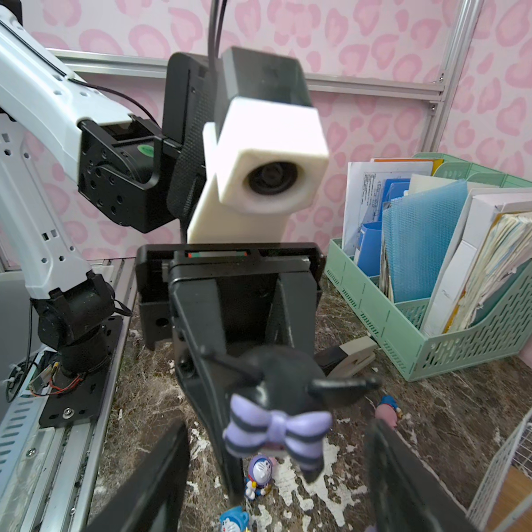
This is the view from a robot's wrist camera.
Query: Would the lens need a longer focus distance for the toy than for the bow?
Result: Yes.
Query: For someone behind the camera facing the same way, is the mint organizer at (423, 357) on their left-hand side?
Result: No.
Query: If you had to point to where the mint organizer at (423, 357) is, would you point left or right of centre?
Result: Right.
